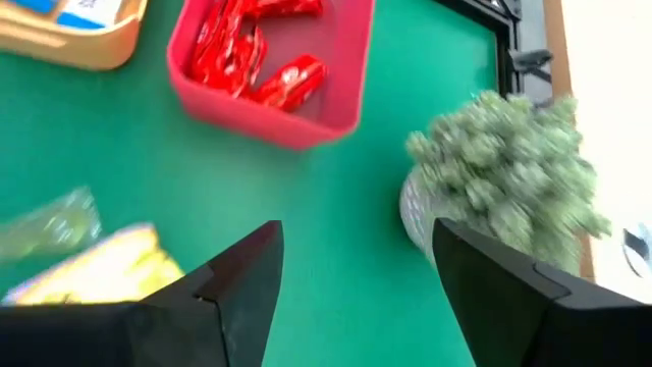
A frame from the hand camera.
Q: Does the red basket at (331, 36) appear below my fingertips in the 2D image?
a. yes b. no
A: b
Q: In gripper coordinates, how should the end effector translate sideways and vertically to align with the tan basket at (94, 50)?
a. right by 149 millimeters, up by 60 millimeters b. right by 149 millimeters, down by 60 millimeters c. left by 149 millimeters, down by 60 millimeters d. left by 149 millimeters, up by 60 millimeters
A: d
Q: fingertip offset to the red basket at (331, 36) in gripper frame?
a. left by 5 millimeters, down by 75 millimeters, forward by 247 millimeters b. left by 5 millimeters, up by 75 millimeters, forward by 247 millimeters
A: b
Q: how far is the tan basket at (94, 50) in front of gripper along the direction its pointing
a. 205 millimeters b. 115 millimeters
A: b
